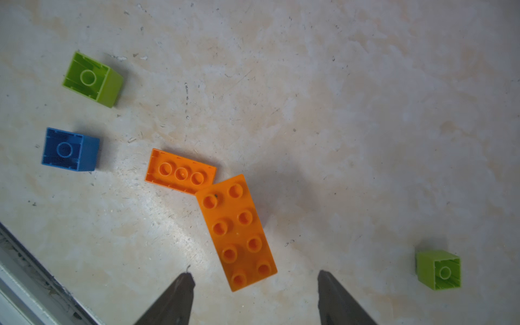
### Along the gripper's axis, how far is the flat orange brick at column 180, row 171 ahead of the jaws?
102 mm

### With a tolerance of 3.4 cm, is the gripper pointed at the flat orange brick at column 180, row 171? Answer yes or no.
No

